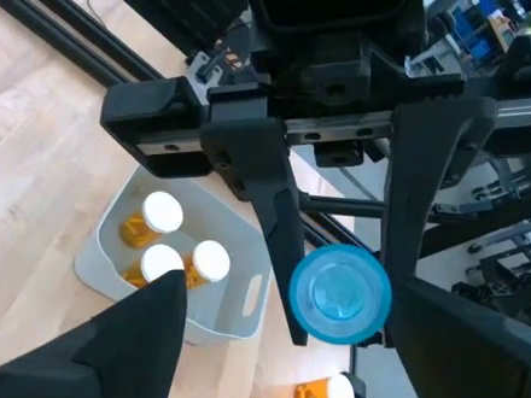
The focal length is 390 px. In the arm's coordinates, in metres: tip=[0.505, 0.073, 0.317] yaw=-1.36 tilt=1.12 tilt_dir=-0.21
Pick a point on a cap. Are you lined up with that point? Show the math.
Cap: pixel (340, 285)
Going straight down, the gripper lands at: (287, 288)
Error right in the image ~ 0.007 m
Error up in the image ~ -0.001 m
Image right, in the arm's axes = (cos(yaw), sin(yaw)) = (cos(-1.36), sin(-1.36)) = (0.209, -0.978)
Image up, in the arm's axes = (-sin(yaw), cos(yaw)) = (0.978, 0.209)
Move = error right * image right + error up * image up = 0.007 * (0.209, -0.978) + (-0.001) * (0.978, 0.209) = (0.000, -0.007) m
Goal = tip + move = (0.505, 0.073) + (0.000, -0.007) = (0.505, 0.066) m
Distance to move = sqrt(0.000**2 + (-0.007)**2) = 0.007 m
Lined up (within 0.02 m)? 0.007 < 0.02, so yes
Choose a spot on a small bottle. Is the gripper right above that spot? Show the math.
Small bottle: pixel (156, 221)
Going straight down, the gripper lands at: (287, 288)
Error right in the image ~ 0.063 m (as if seen from straight overhead; perspective puts the point's pixel left of the landing spot)
Error up in the image ~ 0.181 m
Image right, in the arm's axes = (cos(yaw), sin(yaw)) = (cos(-1.36), sin(-1.36)) = (0.209, -0.978)
Image up, in the arm's axes = (-sin(yaw), cos(yaw)) = (0.978, 0.209)
Move = error right * image right + error up * image up = 0.063 * (0.209, -0.978) + 0.181 * (0.978, 0.209) = (0.190, -0.024) m
Goal = tip + move = (0.505, 0.073) + (0.190, -0.024) = (0.695, 0.049) m
Distance to move = sqrt(0.190**2 + (-0.024)**2) = 0.192 m
Lined up (within 0.02 m)? 0.192 >= 0.02, so no
